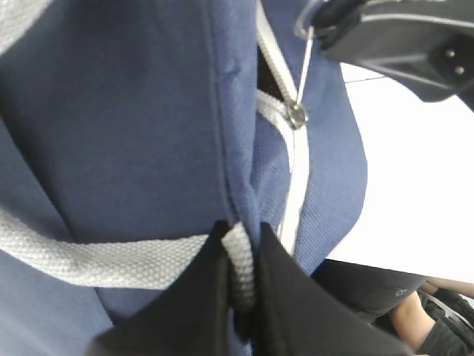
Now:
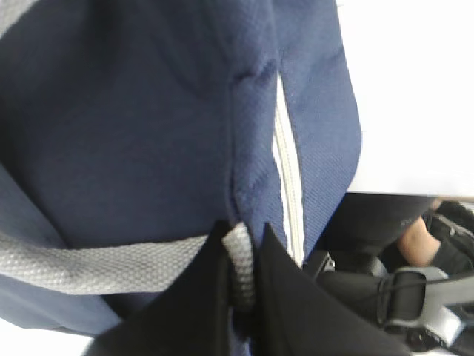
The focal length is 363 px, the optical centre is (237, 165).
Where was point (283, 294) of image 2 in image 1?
on the gripper
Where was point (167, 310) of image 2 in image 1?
on the gripper
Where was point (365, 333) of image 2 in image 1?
on the gripper
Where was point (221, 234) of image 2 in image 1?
on the gripper
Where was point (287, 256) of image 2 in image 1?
on the gripper
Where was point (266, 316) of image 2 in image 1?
on the gripper
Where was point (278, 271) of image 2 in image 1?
on the gripper
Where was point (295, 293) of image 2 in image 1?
on the gripper
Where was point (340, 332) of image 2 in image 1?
on the gripper
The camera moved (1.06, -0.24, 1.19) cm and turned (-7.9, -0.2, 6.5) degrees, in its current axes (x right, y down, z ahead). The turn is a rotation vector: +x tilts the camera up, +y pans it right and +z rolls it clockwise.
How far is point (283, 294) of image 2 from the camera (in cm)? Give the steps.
Match in image 1: it moves with the camera, so can't triangulate
Depth ≈ 7.6 cm
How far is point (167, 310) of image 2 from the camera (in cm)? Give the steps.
Match in image 1: it moves with the camera, so can't triangulate
Depth ≈ 6.8 cm
